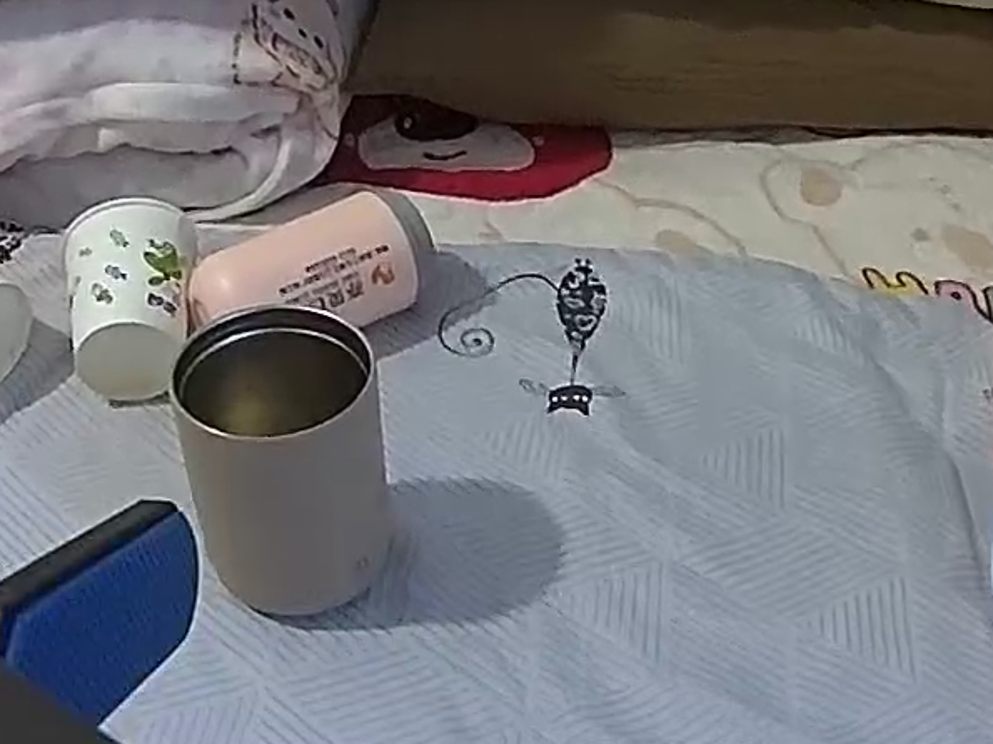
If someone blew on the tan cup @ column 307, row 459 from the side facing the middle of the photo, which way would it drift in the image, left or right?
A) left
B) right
A)
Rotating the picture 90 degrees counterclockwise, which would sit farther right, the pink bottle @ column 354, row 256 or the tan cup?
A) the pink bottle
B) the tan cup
B)
